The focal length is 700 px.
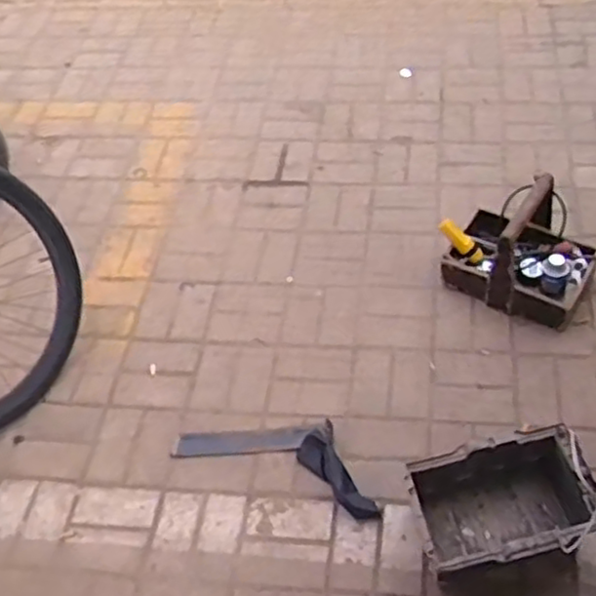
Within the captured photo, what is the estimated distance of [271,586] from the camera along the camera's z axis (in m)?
1.42

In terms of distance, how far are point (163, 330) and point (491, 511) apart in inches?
36.32

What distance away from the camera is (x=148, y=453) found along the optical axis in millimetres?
1626

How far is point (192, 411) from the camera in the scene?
1678mm

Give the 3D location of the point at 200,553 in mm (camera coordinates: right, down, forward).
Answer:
(-203, 535, 1477)

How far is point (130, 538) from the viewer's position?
4.972 feet

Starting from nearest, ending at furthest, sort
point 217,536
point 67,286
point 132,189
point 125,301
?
point 217,536, point 67,286, point 125,301, point 132,189

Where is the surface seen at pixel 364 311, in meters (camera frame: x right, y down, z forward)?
(0.170, 0.035, 1.778)

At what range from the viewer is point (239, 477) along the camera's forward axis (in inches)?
60.76

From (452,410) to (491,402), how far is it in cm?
9.1

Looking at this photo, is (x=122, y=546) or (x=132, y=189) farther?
(x=132, y=189)

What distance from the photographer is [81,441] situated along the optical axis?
1660 millimetres

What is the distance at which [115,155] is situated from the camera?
2.25 meters

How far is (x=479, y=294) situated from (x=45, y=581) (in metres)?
1.17

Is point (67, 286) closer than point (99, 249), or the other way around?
point (67, 286)

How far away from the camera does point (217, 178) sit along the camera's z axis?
214.4 centimetres

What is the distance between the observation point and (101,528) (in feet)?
5.03

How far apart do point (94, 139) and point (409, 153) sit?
99.7cm

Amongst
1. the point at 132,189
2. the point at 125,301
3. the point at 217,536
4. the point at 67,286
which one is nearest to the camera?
the point at 217,536

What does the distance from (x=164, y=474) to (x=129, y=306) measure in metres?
0.50

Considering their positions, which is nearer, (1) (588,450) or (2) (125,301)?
(1) (588,450)

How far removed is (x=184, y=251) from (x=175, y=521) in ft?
2.52

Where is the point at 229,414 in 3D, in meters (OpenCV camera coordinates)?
(-0.158, 0.272, 1.656)
